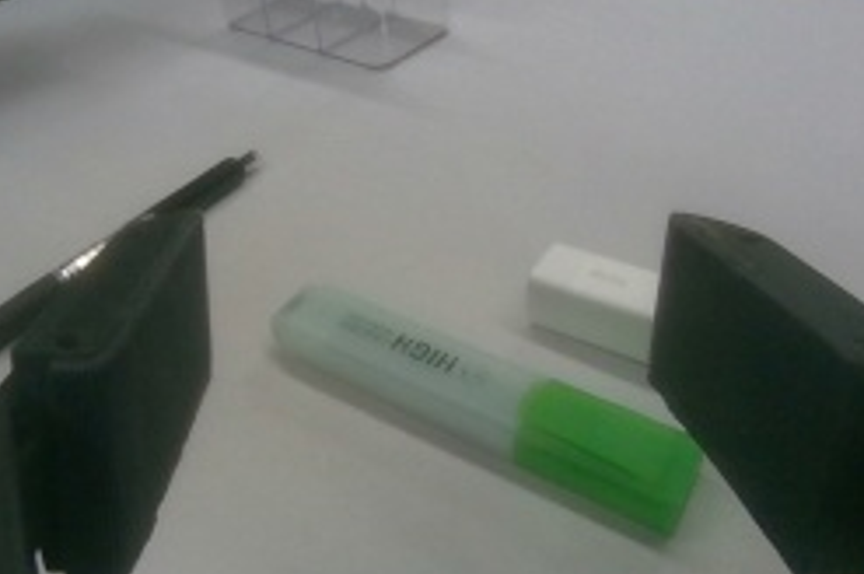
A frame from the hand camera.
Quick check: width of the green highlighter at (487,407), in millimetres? 22
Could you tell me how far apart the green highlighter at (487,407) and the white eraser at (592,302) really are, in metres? 0.044
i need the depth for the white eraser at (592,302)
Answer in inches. 8.2
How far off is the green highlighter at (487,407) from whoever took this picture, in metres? 0.191
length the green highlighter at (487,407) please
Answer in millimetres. 118
